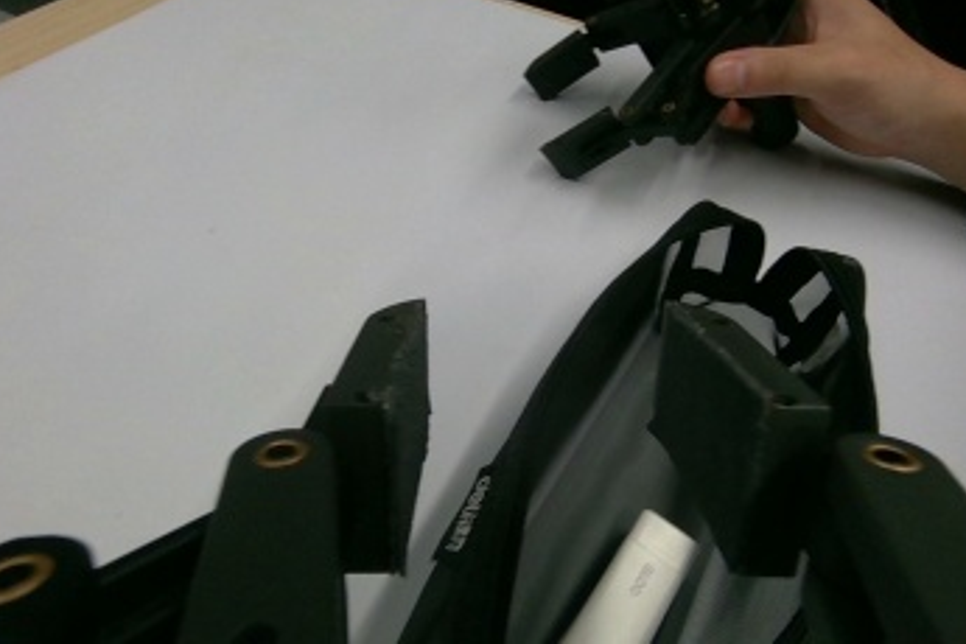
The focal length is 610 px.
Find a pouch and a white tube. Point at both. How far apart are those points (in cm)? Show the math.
Pouch: pixel (600, 435), depth ≈ 22.2 cm
White tube: pixel (634, 583), depth ≈ 18.2 cm
Difference across the image ≈ 3.6 cm
Depth difference = 22.2 - 18.2 = 4.0 cm
Straight-line distance = √(difference across the image² + depth difference²) = √(3.6² + 4.0²) = 5.4 cm
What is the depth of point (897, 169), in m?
0.354
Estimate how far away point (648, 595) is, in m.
0.180
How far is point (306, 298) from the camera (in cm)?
25.7
